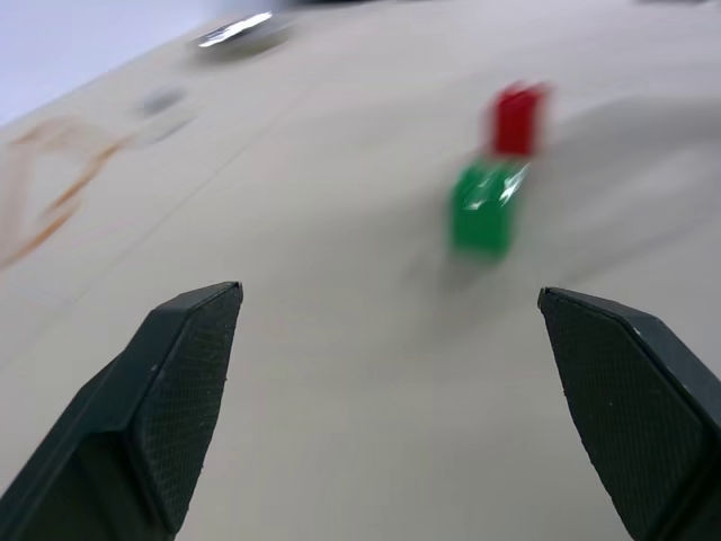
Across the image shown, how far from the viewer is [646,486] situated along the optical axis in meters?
0.066

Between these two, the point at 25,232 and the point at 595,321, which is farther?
the point at 25,232

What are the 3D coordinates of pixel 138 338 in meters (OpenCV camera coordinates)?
(-0.034, 0.010, 0.068)

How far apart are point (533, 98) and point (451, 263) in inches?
5.33

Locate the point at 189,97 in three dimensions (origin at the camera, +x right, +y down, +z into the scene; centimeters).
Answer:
(-21.7, -22.2, 56.1)

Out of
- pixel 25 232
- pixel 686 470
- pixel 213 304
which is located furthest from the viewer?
pixel 25 232

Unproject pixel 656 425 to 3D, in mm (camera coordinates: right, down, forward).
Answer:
(43, 22, 64)

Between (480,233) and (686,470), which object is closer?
(686,470)

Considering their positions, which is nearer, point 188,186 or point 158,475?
point 158,475

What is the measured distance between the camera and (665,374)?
0.064 m

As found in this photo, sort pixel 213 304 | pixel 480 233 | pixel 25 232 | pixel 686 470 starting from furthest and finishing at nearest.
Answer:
pixel 25 232, pixel 480 233, pixel 213 304, pixel 686 470

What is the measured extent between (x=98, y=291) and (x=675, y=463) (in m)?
0.314

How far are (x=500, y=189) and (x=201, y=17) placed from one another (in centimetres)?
72.8

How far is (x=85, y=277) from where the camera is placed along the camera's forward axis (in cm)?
30.4

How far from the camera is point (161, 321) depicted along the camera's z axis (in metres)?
0.072

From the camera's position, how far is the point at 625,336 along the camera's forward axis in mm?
72

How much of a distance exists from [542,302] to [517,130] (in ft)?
0.738

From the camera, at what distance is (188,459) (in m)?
0.070

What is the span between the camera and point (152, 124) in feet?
1.672

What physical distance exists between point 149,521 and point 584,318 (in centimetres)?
8.1

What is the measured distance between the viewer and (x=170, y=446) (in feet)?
0.212

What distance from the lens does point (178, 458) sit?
0.067 meters
